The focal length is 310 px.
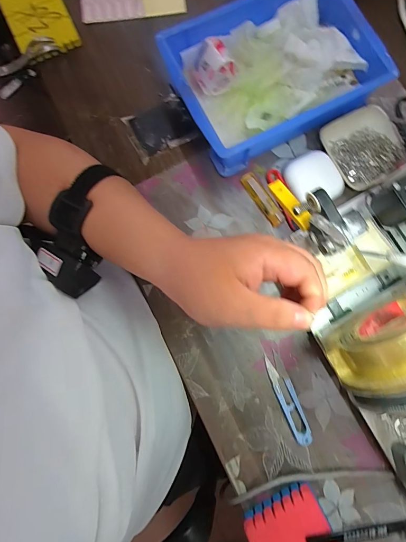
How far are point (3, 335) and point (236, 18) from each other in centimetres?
43.2

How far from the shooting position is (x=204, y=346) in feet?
1.278

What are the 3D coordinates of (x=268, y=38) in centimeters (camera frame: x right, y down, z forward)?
(8.8, -31.1, 37.6)

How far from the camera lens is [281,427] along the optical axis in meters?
0.377

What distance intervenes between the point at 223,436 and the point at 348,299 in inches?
8.46

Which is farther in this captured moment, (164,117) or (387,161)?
(164,117)

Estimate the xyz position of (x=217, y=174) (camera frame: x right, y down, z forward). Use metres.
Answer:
(0.020, -0.133, 0.409)

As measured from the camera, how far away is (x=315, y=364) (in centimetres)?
38.3

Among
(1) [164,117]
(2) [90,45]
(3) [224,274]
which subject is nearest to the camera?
(3) [224,274]

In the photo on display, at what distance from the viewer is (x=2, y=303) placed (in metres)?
0.246

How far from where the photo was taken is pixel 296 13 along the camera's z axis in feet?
1.181

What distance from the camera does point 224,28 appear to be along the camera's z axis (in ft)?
1.219

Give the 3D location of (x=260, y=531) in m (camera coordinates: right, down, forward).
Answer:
(0.063, 0.267, 0.350)

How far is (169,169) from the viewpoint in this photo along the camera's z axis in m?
0.414

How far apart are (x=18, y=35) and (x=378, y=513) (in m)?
0.767

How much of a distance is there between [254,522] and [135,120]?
50.6 cm

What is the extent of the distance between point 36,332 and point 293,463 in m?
0.312

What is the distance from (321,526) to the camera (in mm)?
346

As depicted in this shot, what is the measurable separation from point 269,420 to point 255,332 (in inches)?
3.97

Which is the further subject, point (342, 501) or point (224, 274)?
point (342, 501)

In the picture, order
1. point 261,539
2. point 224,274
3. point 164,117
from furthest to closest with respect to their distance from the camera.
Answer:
point 164,117
point 261,539
point 224,274

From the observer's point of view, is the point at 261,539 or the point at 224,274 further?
the point at 261,539

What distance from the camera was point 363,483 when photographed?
0.365 meters
